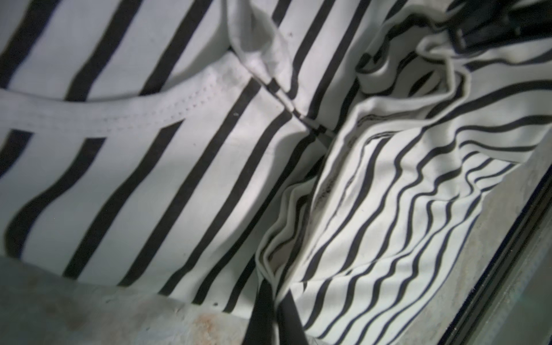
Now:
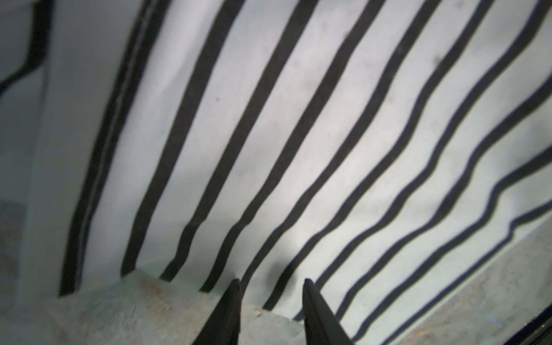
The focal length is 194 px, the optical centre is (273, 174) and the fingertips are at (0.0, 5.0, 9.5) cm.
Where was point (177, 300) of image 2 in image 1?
[224, 334]
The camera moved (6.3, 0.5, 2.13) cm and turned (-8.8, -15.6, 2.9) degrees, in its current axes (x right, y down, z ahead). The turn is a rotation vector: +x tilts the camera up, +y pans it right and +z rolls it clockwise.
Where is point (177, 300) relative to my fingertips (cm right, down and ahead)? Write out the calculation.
In image 1: (224, 334)
Lens distortion: small
Corrected for the turn = (224, 334) rotated by (8.8, 15.6, -2.9) degrees = (286, 287)
Parallax in x = 286 - 177 = 109 px
Pixels from centre = 286 - 273 = 13 px
Depth = (focal length * move right - pixels from centre * move ahead) / parallax = (194 * 6.3 - 13 * 2.13) / 109 = (1222.2 - 27.69) / 109 = 1194.51 / 109 = 11.0 cm
Right of the camera: about -5.4 cm
Down from the camera: about 6.8 cm
From the fingertips = (right, down, depth) - fingertips = (-5.4, 6.8, 11.0) - (0.0, 5.0, 9.5) = (-5.4, 1.8, 1.5) cm
If I closed now, would that point be between the fingertips? no
